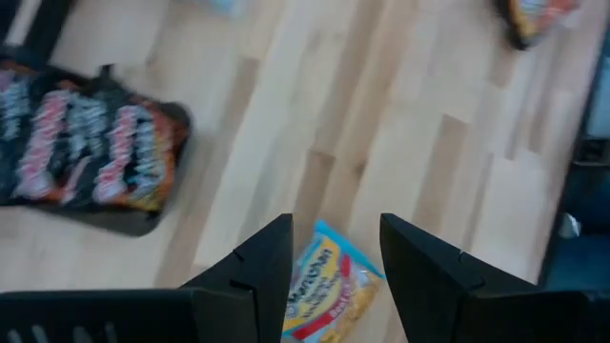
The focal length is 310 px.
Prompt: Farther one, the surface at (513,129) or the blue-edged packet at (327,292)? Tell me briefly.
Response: the surface at (513,129)

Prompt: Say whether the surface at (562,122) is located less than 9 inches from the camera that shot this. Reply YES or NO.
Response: NO

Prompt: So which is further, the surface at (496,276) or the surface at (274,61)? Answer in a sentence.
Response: The surface at (274,61) is the more distant one.

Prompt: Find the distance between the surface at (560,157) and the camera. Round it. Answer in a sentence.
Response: It's 19 inches away.

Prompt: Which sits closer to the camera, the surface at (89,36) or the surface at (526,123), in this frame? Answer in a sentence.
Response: The surface at (89,36) is in front.

